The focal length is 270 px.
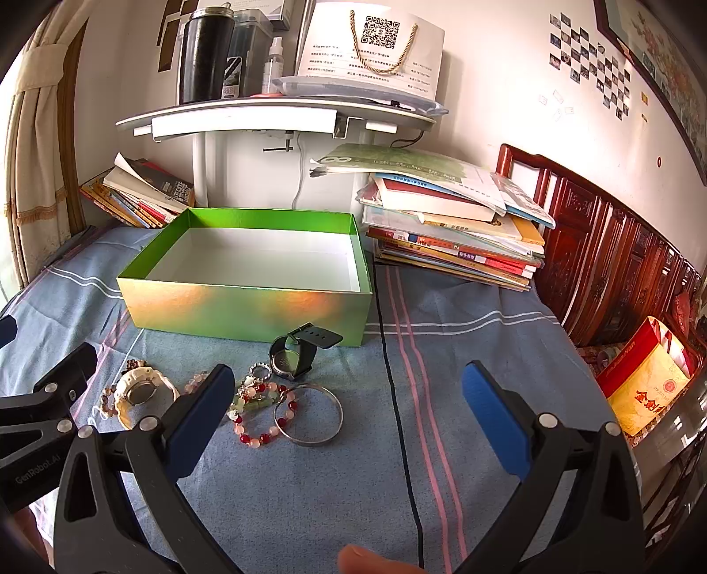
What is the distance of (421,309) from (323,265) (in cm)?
15.9

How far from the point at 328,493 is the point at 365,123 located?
0.378 m

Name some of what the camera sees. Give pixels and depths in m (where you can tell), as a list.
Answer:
- white watch (141, 395): 0.175 m
- black watch (293, 358)
- thin black cable (393, 397)
- open green box (243, 309): 0.245 m
- carved wooden headboard (609, 261)
- silver bangle (311, 417)

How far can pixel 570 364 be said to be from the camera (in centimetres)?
28.3

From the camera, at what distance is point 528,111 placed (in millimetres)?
451

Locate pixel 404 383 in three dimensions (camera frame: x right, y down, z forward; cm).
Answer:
(5.3, 9.5, 25.2)

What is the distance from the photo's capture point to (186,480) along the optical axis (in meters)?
0.141

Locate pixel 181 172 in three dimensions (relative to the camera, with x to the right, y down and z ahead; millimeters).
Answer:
(-412, -281, 531)

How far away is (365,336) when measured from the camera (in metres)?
0.304

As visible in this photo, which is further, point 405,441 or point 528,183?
point 528,183

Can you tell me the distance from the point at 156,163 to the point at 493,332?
2.608 ft

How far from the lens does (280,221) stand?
0.405 meters

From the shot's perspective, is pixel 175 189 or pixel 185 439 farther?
pixel 175 189

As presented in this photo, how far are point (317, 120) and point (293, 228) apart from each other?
188 mm

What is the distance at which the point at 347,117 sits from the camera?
0.878 feet

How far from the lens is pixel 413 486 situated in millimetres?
167

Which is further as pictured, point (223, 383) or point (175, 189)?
point (175, 189)

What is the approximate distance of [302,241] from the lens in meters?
0.426
